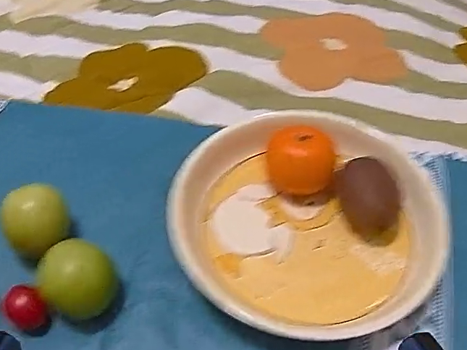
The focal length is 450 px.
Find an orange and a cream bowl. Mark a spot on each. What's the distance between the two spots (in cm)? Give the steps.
Orange: at (301, 159), depth ≈ 31.8 cm
Cream bowl: at (423, 289), depth ≈ 25.7 cm
Offset across the image ≈ 11.2 cm
Depth offset = 31.8 - 25.7 = 6.1 cm
Straight-line distance = √(offset across the image² + depth offset²) = √(11.2² + 6.1²) = 12.8 cm
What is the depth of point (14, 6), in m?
0.99
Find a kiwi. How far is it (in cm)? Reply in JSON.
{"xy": [368, 191], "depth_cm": 30.5}
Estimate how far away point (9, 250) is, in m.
0.34
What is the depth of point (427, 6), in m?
0.89
